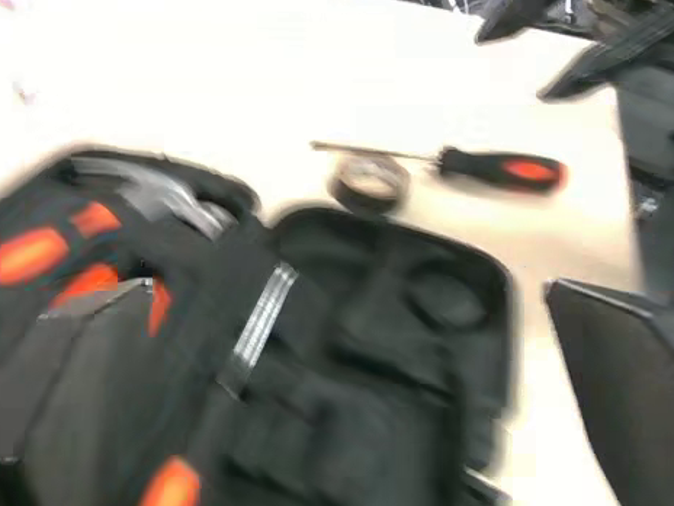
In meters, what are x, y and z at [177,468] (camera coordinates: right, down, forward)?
(-0.061, 0.083, 0.215)

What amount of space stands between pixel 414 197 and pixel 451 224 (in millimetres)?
33

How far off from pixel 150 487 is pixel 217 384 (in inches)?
2.07

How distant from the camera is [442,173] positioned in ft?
1.357

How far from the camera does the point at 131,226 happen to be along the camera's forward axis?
0.312m

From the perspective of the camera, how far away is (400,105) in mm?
486

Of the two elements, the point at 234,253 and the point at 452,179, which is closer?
the point at 234,253

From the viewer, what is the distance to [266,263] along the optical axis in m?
0.303

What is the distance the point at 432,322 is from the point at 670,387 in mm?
225

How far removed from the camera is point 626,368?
0.267ft

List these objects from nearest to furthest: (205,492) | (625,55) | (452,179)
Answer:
(205,492), (625,55), (452,179)

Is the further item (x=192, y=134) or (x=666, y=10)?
(x=192, y=134)

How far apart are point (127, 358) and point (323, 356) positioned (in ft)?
0.640

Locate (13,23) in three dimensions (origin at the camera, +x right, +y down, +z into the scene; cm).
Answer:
(-29.2, -20.8, 50.4)

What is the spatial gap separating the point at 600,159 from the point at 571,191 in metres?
0.059

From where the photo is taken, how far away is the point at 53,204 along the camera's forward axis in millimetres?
315

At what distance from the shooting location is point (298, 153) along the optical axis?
0.416m

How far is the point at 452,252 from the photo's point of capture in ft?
1.051

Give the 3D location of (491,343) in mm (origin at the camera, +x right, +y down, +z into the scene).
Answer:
(75, 45, 284)

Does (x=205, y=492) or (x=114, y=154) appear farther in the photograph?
(x=114, y=154)

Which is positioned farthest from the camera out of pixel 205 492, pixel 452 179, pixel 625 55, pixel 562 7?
pixel 452 179

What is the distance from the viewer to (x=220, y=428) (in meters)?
0.233
